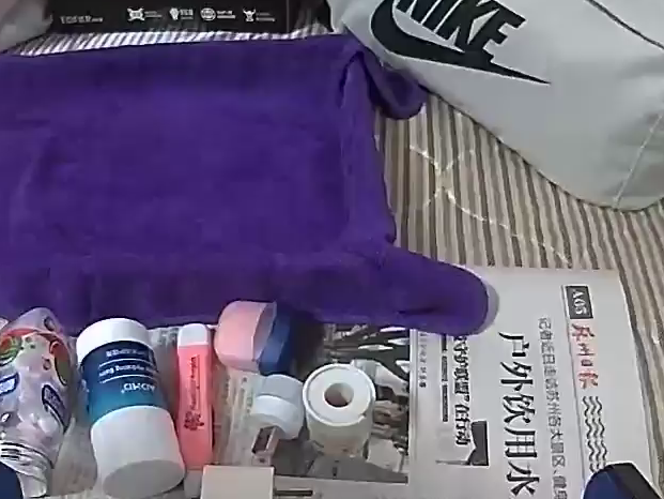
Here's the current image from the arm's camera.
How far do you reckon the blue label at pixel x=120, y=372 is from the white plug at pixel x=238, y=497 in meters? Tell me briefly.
About 0.074 metres.

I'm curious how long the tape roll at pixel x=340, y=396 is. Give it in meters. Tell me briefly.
Roughly 0.040 metres at its longest.

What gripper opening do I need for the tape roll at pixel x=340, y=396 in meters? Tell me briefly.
Approximately 0.027 metres.

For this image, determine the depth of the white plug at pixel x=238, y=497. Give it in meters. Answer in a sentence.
The camera is 0.242 metres from the white plug at pixel x=238, y=497.

